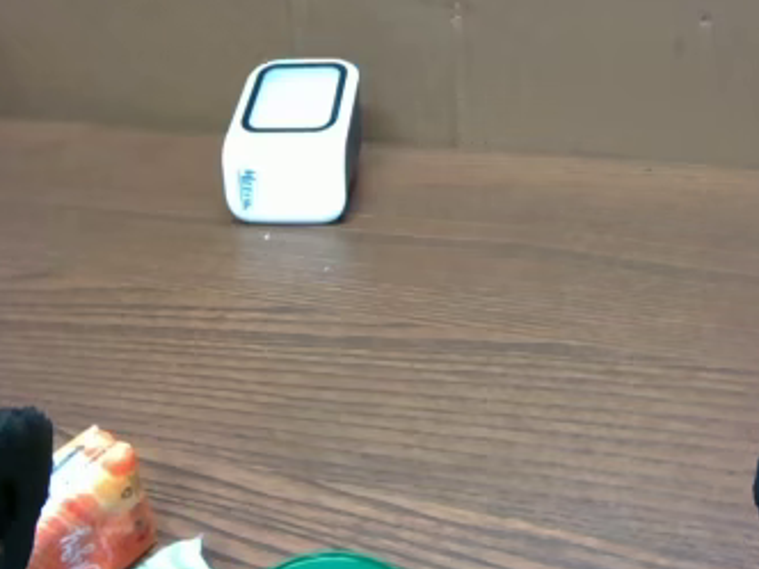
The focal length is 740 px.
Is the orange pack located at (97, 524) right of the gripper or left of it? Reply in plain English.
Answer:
Left, I think.
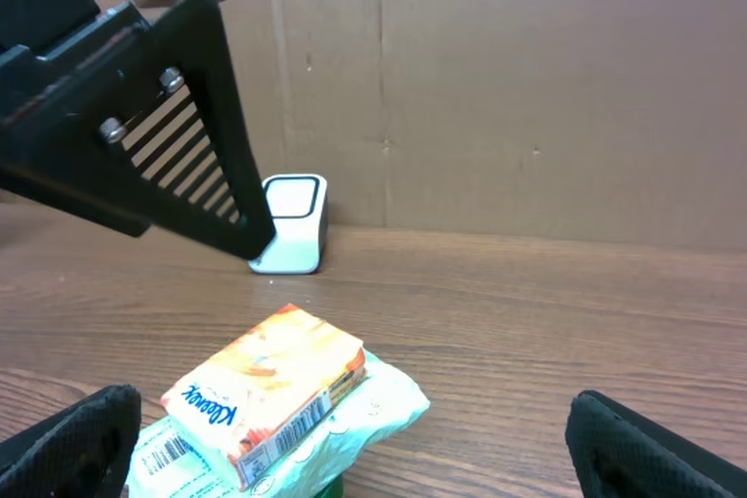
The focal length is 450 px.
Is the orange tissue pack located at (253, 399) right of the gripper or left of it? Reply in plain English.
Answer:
Left, I think.
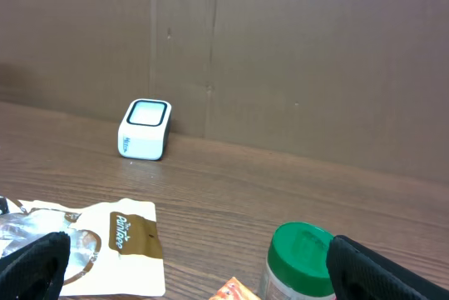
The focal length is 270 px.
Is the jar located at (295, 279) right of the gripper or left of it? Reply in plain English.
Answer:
Right, I think.
